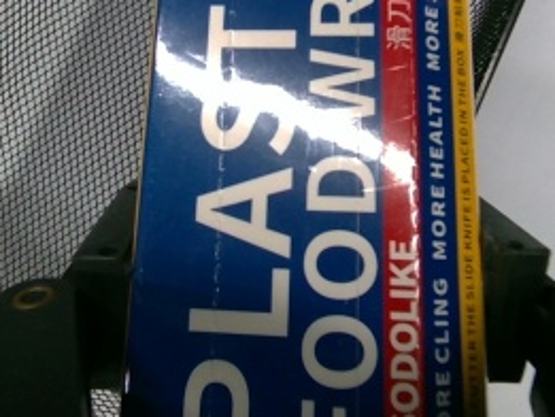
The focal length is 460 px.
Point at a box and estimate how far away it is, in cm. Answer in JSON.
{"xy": [305, 315], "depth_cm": 6.6}
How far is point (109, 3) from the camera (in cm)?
22.1
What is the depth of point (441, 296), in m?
0.07
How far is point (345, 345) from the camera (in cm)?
6.5
